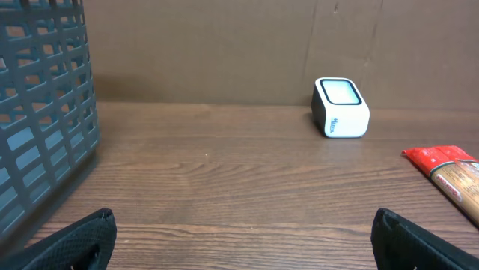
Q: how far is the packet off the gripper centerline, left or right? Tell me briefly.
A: 316 millimeters right, approximately.
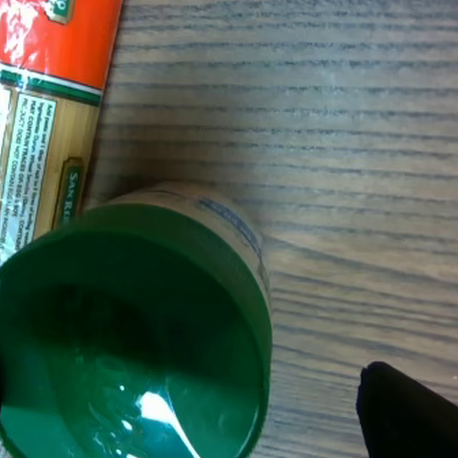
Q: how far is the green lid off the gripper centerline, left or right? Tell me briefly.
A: 12 millimeters left, approximately.
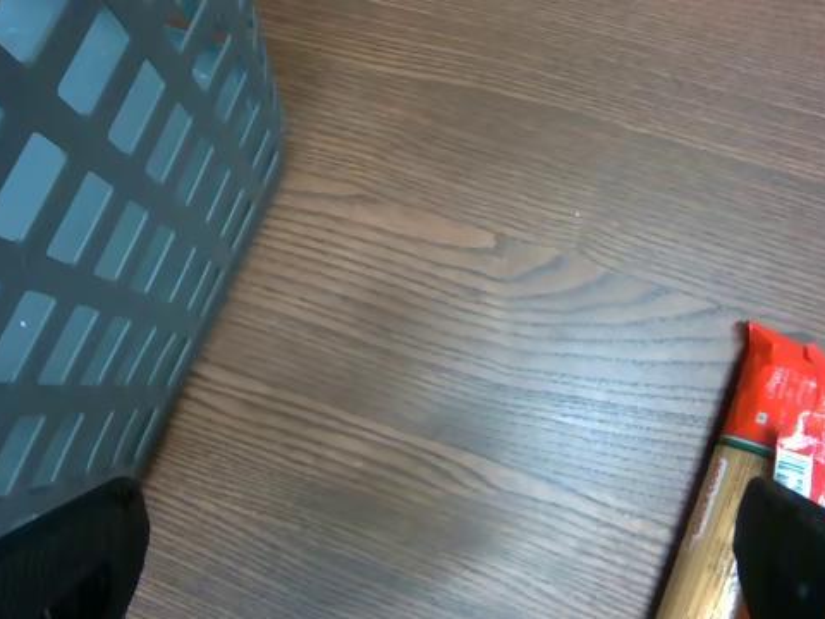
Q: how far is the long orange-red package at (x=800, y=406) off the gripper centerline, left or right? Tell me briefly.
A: 180 millimeters right, approximately.
